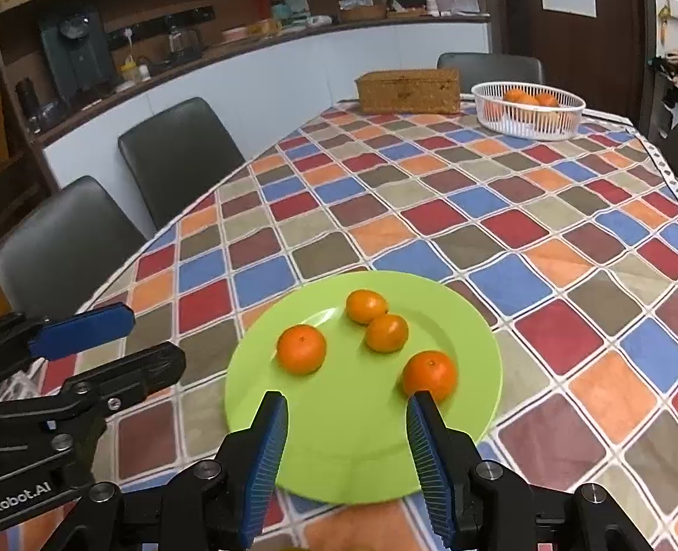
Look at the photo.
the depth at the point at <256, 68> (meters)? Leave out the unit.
1.348
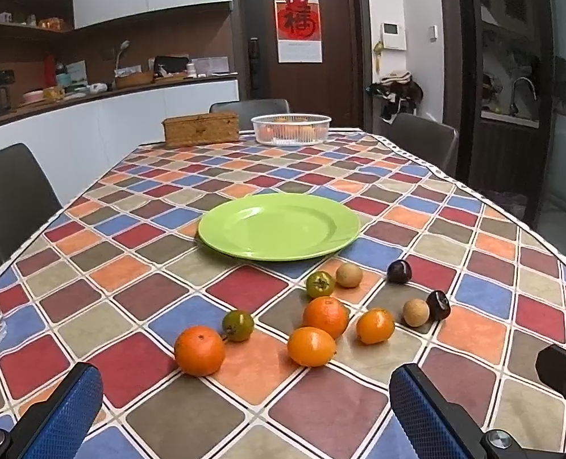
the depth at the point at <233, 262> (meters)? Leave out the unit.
0.414
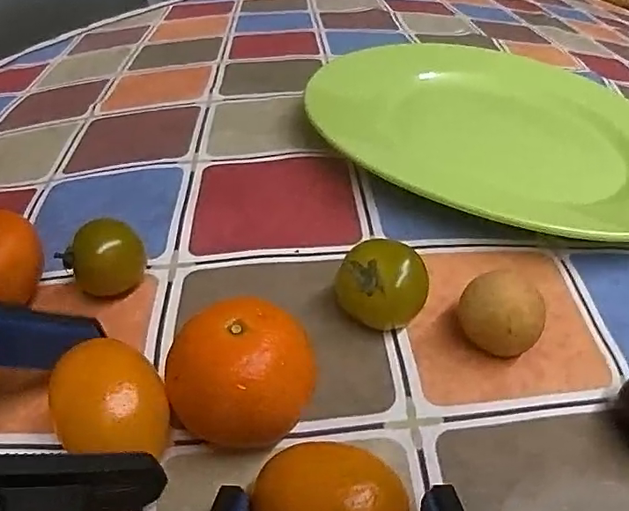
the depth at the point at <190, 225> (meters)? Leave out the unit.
0.217
